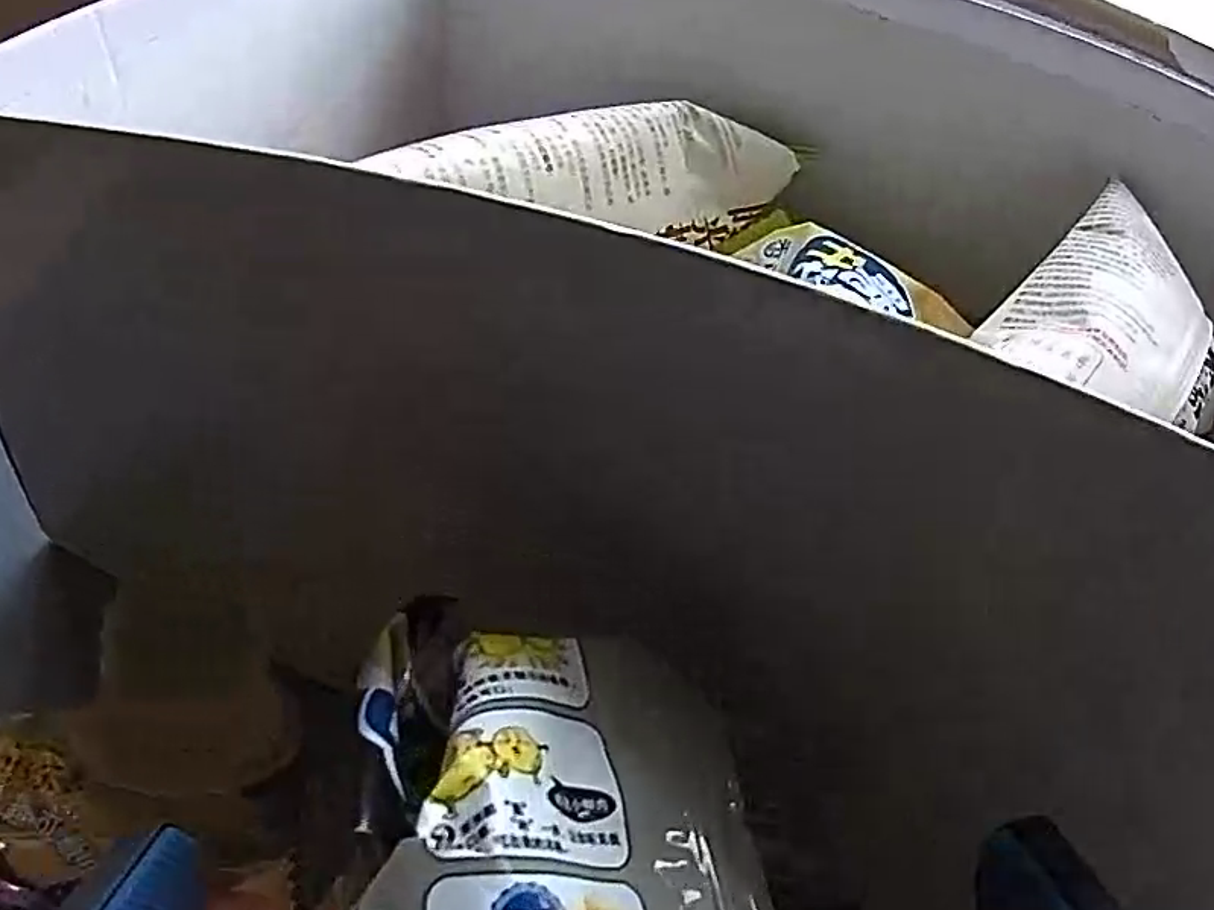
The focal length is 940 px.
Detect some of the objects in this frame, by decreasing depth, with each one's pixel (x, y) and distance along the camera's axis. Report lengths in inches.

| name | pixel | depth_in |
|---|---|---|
| white snack bag | [652, 167] | 8.9 |
| yellow snack packet | [809, 252] | 8.2 |

